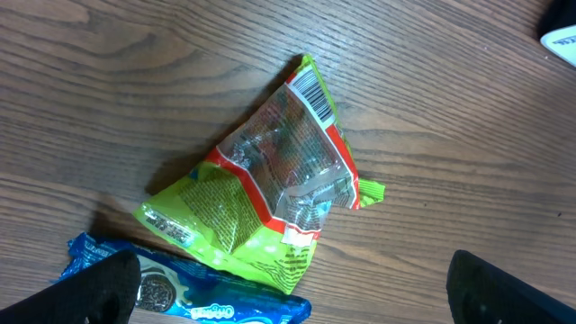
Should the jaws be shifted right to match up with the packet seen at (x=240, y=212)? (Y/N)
N

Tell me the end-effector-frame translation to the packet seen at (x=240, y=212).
left by 0.033 metres, down by 0.048 metres, forward by 0.096 metres

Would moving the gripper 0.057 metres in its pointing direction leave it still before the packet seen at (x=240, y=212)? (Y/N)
Y

